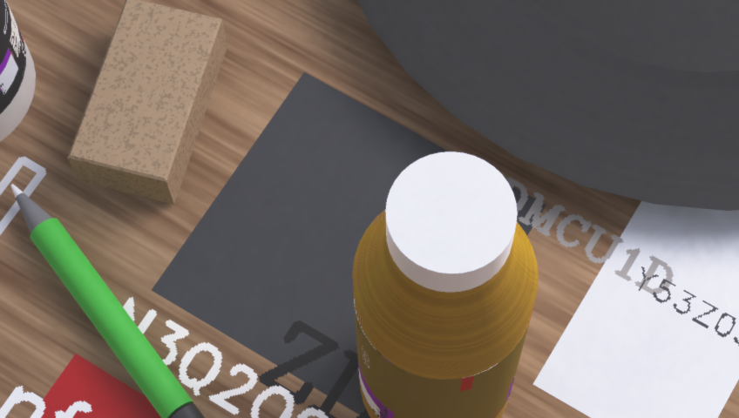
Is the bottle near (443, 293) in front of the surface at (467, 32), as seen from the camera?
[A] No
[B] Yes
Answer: [B]
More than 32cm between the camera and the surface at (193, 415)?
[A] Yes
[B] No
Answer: [A]
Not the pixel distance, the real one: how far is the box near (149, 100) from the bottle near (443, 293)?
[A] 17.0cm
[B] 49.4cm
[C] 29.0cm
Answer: [A]
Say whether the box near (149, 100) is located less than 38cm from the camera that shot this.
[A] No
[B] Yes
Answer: [A]
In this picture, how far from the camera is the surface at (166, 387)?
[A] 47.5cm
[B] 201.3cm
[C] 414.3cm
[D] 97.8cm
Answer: [A]
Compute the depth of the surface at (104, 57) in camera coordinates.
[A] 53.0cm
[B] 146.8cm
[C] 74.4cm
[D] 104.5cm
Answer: [A]
